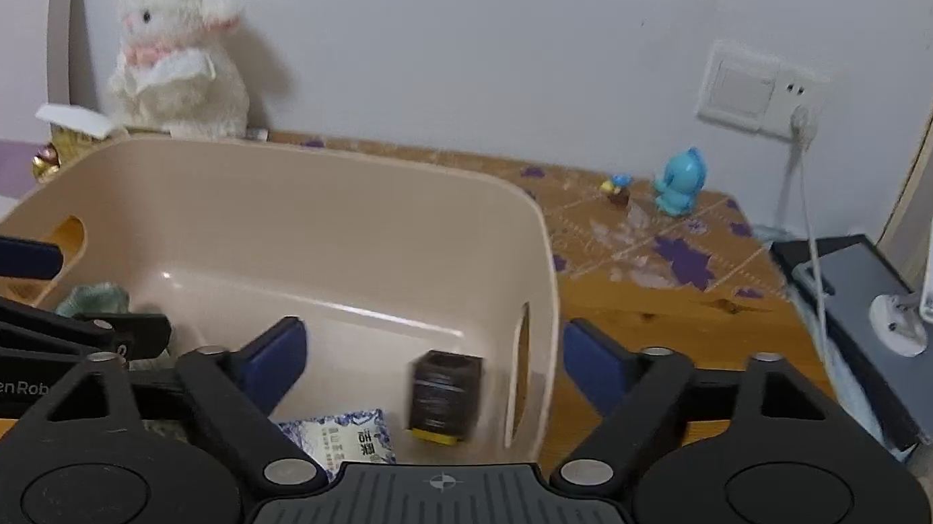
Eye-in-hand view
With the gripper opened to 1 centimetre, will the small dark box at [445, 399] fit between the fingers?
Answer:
no
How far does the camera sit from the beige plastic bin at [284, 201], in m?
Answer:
0.312 metres
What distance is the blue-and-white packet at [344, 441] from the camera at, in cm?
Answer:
23.4 centimetres
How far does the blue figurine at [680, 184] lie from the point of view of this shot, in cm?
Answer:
47.6 centimetres
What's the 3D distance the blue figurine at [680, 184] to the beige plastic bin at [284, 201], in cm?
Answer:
38.1 centimetres
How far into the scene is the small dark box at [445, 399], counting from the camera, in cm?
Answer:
23.8 centimetres
